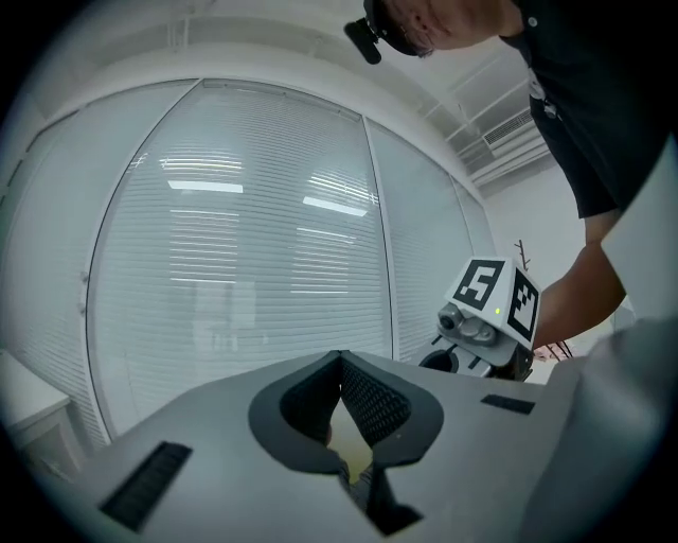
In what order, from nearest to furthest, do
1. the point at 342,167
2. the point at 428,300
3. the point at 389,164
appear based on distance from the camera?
1. the point at 342,167
2. the point at 428,300
3. the point at 389,164

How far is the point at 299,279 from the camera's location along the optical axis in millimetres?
487

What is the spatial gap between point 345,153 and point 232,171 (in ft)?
1.760

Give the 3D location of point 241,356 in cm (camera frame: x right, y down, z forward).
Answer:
(-27.0, 23.0, 37.1)

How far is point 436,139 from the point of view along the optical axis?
1522 millimetres

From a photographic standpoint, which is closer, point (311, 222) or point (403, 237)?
point (311, 222)

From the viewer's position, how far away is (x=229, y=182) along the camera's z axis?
436 mm

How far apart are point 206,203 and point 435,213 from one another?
1.238m

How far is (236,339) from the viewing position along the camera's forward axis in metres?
0.376

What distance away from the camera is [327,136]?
2.197 ft

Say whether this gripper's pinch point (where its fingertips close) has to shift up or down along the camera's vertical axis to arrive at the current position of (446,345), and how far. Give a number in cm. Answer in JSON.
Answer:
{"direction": "down", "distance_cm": 3.2}

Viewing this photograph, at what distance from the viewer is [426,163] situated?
112.5 centimetres

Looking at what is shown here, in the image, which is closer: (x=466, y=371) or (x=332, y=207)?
(x=466, y=371)

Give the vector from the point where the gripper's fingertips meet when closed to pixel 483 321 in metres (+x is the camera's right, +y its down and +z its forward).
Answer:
(0.130, -0.007, 0.009)

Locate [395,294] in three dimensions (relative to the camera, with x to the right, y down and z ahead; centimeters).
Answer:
(23.3, 8.7, 63.8)

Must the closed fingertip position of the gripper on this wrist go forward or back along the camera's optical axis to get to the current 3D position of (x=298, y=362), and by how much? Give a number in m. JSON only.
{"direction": "back", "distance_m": 0.021}

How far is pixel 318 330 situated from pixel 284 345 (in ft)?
0.366

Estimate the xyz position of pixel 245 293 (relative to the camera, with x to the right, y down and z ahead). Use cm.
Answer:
(-26.4, 5.6, 41.1)

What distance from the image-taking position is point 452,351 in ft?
0.477

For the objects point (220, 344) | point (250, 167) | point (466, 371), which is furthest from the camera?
point (250, 167)

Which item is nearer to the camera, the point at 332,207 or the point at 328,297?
the point at 328,297

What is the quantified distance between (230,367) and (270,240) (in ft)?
1.278

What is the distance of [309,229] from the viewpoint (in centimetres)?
53.3

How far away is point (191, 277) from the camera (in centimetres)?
35.1

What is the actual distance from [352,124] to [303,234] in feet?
2.868

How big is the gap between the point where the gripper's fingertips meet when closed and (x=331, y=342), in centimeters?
41.5

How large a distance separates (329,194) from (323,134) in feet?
1.318
